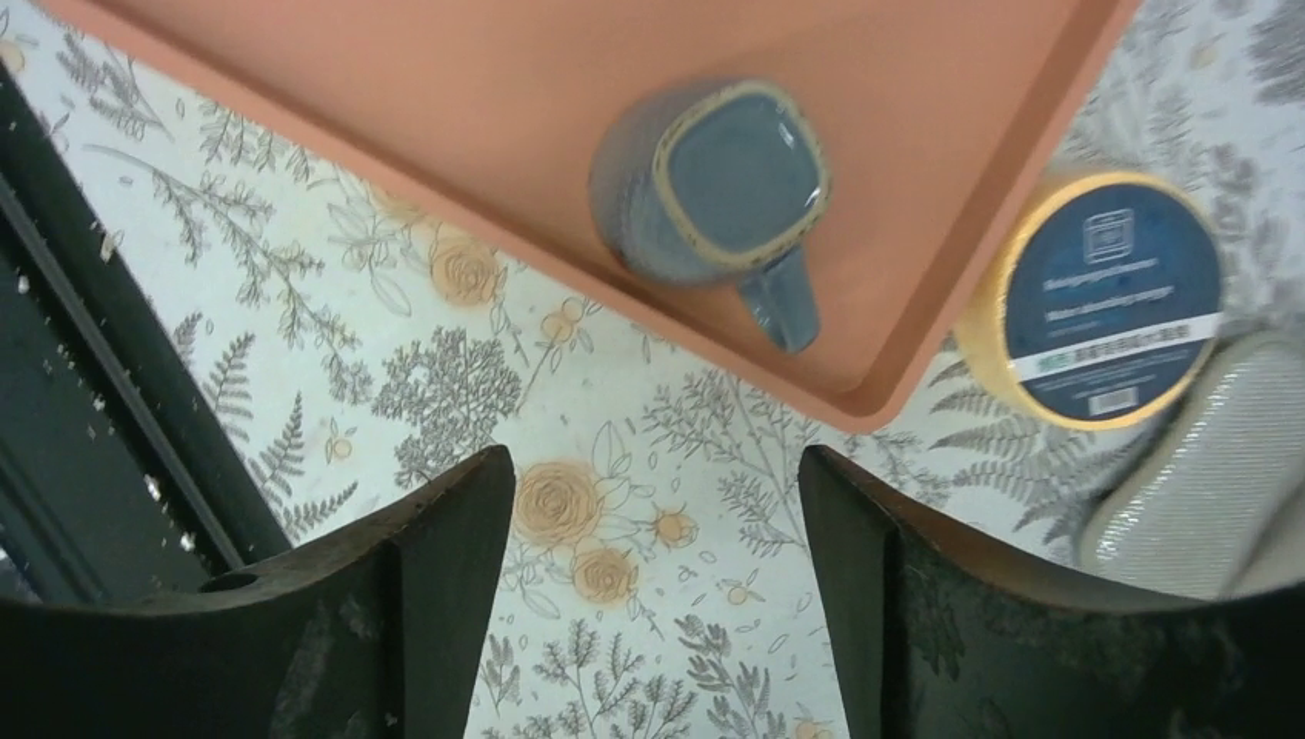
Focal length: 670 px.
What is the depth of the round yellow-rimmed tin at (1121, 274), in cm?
25.5
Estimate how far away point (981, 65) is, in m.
0.255
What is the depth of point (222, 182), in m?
0.246
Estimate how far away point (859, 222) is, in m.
0.264
